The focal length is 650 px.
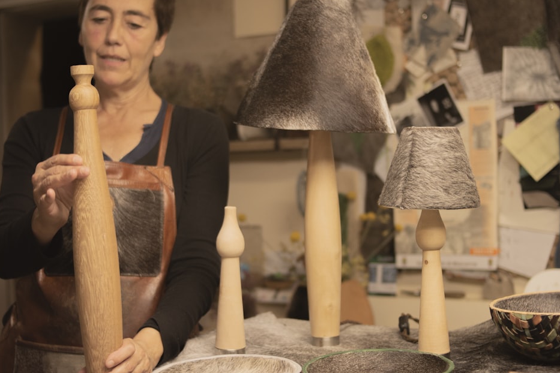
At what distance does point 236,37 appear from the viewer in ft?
8.52

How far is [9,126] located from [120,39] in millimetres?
2589

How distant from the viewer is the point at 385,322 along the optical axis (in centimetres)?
231

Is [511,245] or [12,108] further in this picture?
[12,108]

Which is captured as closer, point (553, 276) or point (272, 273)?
point (553, 276)

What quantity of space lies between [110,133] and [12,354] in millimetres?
486

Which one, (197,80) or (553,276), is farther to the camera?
(197,80)

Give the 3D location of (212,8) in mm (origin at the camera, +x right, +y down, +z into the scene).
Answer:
(-274, -729, 2654)

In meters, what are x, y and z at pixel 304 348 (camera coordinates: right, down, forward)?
(0.04, 0.26, 1.03)

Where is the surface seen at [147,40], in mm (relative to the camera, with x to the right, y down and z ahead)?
(-264, -290, 1290)

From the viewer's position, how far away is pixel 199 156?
1.28 metres

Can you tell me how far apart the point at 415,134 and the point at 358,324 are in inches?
18.5

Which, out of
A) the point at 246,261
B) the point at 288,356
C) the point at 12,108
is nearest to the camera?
the point at 288,356

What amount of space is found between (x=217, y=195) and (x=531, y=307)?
1.96 ft

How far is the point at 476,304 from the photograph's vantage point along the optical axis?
7.10ft

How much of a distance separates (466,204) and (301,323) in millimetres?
470

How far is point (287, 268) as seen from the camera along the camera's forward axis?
2509 millimetres

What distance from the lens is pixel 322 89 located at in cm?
97

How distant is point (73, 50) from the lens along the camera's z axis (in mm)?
3888

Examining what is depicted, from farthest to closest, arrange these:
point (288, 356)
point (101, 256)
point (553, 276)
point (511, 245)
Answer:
1. point (511, 245)
2. point (553, 276)
3. point (288, 356)
4. point (101, 256)

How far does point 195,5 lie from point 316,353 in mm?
2009

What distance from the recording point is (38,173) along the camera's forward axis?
884 mm

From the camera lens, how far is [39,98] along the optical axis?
12.5 feet
